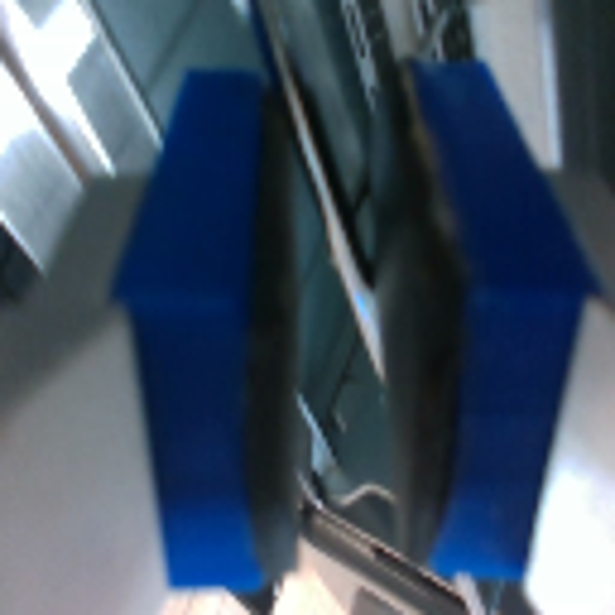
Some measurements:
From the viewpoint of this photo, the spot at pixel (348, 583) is 0.21 m away.
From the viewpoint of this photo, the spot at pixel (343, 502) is 0.20 m away.
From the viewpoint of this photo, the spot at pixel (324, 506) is 0.21 m away.
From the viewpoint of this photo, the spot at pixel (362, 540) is 0.20 m away.
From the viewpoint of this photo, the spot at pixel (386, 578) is 0.20 m away.
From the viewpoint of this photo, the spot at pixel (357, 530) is 0.20 m away.
